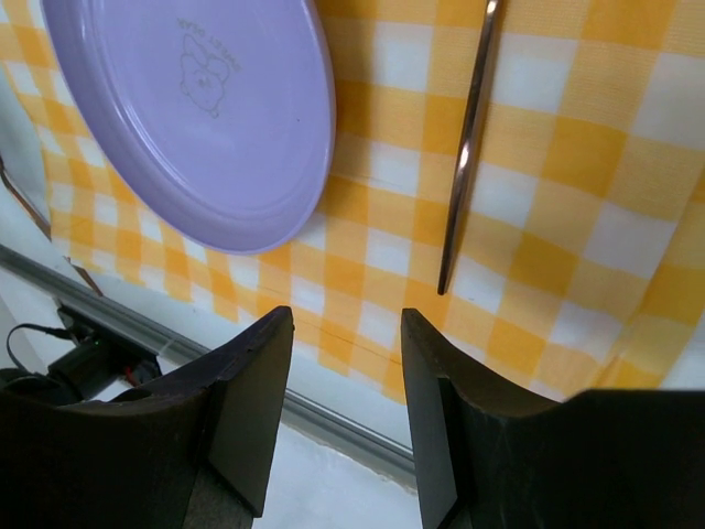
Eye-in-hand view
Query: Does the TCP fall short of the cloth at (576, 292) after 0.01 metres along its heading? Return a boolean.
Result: true
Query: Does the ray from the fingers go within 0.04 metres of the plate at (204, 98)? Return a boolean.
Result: false
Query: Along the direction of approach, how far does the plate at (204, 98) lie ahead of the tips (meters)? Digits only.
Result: 0.147
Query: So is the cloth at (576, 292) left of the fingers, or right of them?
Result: right
